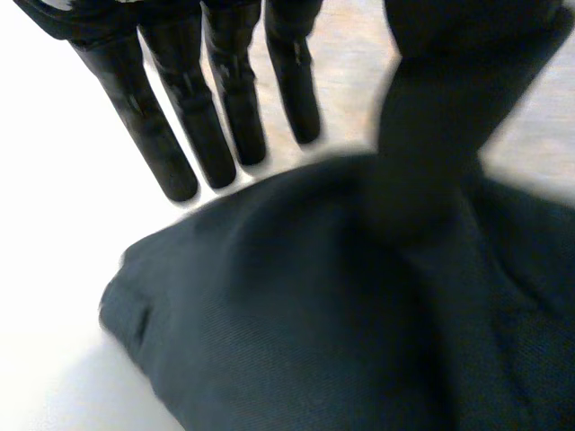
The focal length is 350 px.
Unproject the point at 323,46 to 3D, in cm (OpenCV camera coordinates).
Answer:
(5.0, -24.1, 49.0)

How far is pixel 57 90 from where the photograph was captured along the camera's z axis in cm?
46.0

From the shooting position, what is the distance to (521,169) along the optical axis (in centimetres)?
41.9

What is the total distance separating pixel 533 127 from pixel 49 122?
23.10 inches

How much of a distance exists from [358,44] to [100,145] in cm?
35.5

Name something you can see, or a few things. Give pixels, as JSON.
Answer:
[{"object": "dark cloth", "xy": [296, 324]}]

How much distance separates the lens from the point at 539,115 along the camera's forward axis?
1.335 feet

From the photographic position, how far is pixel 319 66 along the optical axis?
488 mm

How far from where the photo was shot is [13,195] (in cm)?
38.9

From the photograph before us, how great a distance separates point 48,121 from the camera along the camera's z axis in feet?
1.437

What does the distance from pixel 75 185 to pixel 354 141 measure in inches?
13.93

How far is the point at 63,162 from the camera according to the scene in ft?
1.361

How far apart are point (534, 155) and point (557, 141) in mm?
27

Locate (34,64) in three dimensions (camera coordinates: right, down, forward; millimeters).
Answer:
(-345, -210, 476)

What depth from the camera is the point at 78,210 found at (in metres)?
0.390
